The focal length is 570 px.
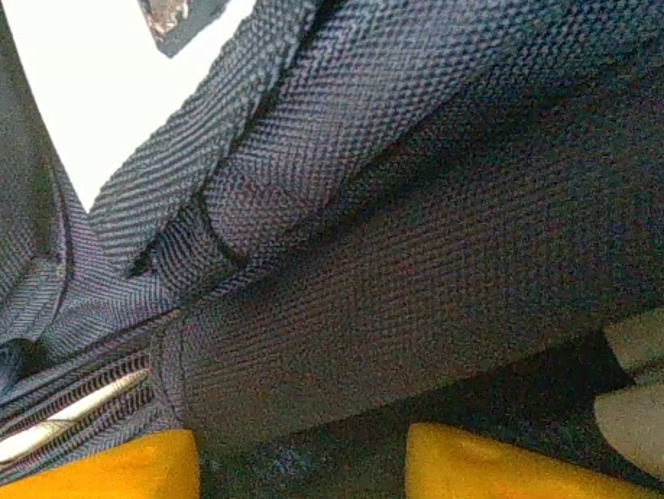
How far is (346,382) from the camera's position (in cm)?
7.3

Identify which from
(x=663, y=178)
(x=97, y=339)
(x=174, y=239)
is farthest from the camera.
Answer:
(x=97, y=339)

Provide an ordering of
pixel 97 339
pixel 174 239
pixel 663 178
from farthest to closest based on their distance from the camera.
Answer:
1. pixel 97 339
2. pixel 174 239
3. pixel 663 178

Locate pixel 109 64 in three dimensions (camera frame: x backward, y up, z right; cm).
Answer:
(-7.9, 2.6, -3.2)

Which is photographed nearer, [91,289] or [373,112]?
[373,112]

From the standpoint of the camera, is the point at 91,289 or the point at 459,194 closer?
the point at 459,194

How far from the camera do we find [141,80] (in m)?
0.076

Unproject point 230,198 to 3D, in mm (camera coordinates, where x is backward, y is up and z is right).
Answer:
(-70, 6, -12)

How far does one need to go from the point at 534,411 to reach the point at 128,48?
75 millimetres

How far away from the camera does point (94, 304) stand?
9.3 centimetres

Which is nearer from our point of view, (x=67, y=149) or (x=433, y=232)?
(x=433, y=232)

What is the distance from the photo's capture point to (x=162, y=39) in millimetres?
73

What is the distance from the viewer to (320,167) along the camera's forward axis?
6.3cm

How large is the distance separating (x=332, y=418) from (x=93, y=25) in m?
0.064

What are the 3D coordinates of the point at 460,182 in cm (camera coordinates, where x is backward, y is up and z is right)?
(-6.2, 0.7, 1.4)

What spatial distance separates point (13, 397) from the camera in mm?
106

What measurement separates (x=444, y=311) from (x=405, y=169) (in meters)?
0.016

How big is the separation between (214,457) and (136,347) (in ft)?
0.075

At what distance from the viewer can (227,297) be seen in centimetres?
8.0

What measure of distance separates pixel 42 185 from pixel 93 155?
0.017 meters

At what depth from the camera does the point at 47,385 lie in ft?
0.344

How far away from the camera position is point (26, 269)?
92 millimetres
